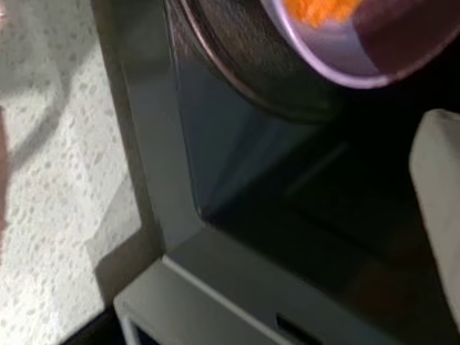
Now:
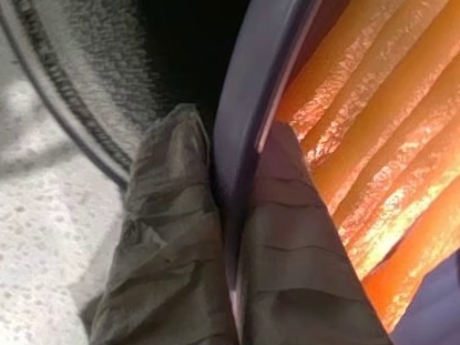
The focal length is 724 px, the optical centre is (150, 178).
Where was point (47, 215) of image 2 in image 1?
[68, 172]
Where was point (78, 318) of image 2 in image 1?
[92, 275]
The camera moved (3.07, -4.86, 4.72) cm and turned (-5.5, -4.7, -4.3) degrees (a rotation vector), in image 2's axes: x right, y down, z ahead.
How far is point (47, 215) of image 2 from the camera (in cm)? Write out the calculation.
Same point in image 1: (68, 172)
Lens distortion: small
Corrected for the turn = (68, 172) rotated by (5.5, 4.7, 4.3) degrees = (131, 99)
Parallax in y = 99 - 215 = -116 px
Pixels from centre = 99 - 178 = -79 px
Depth = (focal length × move down - pixels from centre × move ahead) / parallax = (724 × (-4.86) - (-79) × 4.72) / (-116) = (-3518.64 - (-372.88)) / (-116) = -3145.76 / (-116) = 27.1 cm
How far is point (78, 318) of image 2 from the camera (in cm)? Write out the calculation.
Same point in image 1: (92, 275)
Lens distortion: small
Corrected for the turn = (92, 275) rotated by (5.5, 4.7, 4.3) degrees = (147, 202)
Parallax in y = 202 - 318 = -116 px
Pixels from centre = 202 - 178 = 24 px
Depth = (focal length × move down - pixels from centre × move ahead) / parallax = (724 × (-4.86) - 24 × 4.72) / (-116) = (-3518.64 - 113.28) / (-116) = -3631.92 / (-116) = 31.3 cm
